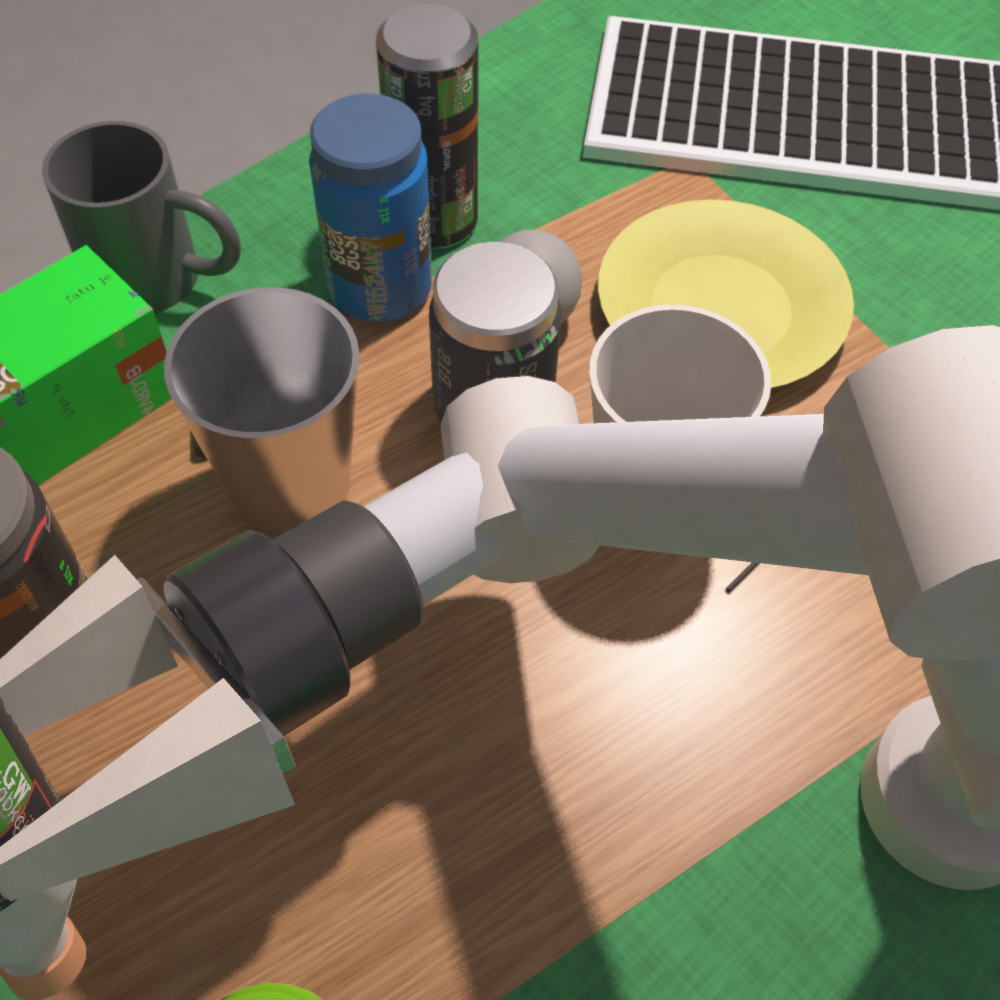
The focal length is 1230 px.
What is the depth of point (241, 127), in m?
2.066
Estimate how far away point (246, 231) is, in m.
0.738
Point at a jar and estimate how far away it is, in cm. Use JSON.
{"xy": [372, 206], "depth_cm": 62.0}
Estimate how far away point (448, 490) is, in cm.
48.8
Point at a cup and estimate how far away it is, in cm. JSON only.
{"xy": [265, 387], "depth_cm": 62.0}
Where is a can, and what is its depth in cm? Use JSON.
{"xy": [442, 105], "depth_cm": 64.1}
